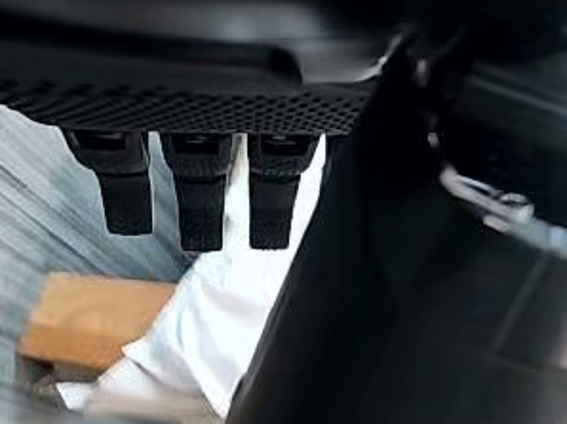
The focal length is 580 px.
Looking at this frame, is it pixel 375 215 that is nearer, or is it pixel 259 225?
pixel 375 215

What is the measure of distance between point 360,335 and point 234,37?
0.106 feet

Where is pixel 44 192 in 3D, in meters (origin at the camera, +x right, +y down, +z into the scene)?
(-0.433, -0.034, 1.027)

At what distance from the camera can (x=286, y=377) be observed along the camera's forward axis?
0.063 metres

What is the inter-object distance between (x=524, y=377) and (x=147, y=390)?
0.912 metres

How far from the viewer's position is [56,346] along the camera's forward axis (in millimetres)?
978

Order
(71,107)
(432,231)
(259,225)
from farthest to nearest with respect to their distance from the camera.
(259,225)
(71,107)
(432,231)

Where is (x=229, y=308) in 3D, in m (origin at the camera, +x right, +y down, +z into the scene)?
(-0.076, 0.136, 0.793)

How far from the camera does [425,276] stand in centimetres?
5.4

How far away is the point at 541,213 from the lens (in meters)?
0.059

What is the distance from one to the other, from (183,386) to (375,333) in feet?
2.824

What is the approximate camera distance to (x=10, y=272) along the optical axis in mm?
971

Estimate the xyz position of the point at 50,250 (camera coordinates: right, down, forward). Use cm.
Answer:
(-43.5, 7.1, 105.3)

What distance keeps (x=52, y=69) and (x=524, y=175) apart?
5.2cm

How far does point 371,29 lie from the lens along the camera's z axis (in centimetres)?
5.8

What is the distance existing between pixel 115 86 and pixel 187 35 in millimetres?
18

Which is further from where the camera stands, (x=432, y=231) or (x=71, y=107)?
(x=71, y=107)

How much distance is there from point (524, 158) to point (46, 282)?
1.097 m

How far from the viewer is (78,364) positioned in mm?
961

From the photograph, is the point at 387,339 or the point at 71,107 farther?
the point at 71,107

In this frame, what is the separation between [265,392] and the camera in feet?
0.215

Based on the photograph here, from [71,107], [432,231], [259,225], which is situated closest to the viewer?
[432,231]

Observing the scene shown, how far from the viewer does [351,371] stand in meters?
0.058
